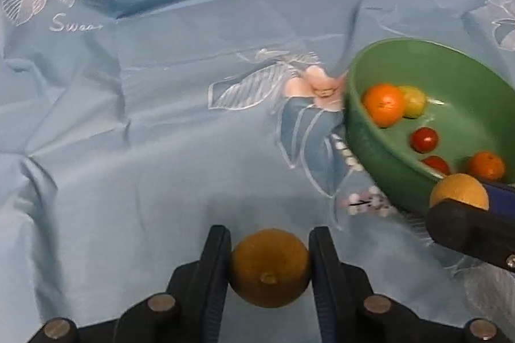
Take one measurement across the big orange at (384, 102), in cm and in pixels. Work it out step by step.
Physical span ≈ 4.4 cm
Edges: (374, 85), (396, 122)
Apparent span = √((396 - 374)² + (122 - 85)²) = 43 px
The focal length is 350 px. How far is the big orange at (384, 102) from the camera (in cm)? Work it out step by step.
Distance from the camera = focal length × physical span / apparent span = 350 × 4.4 / 43 = 35.8 cm
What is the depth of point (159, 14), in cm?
50.3
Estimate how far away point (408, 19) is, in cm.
55.2
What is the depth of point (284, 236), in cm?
11.0
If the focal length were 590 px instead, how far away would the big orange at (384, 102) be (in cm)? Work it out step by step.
Distance from the camera = focal length × physical span / apparent span = 590 × 4.4 / 43 = 60.4 cm
